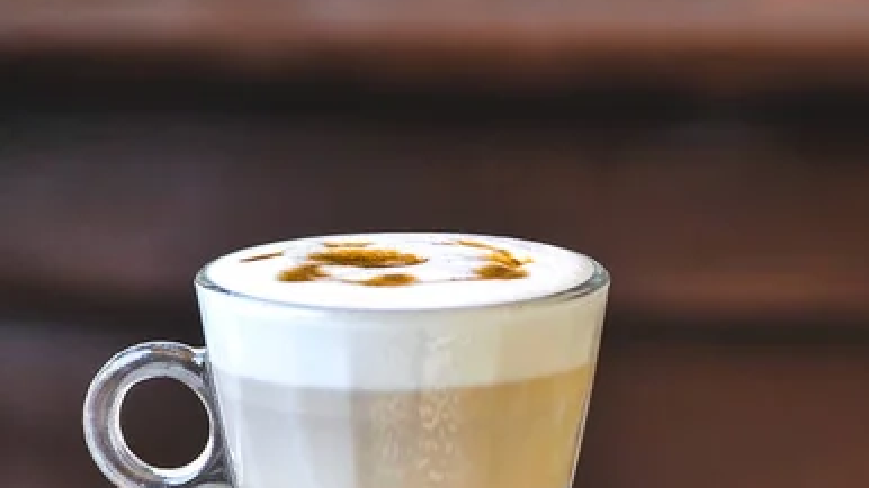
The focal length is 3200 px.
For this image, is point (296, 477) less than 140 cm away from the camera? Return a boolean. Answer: true
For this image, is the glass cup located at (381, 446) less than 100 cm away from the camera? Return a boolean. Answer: true
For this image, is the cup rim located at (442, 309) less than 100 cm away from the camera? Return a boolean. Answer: true
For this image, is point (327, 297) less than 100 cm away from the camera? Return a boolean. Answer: true
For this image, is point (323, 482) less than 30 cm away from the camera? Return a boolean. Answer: false
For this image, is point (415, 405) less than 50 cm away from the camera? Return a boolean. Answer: false
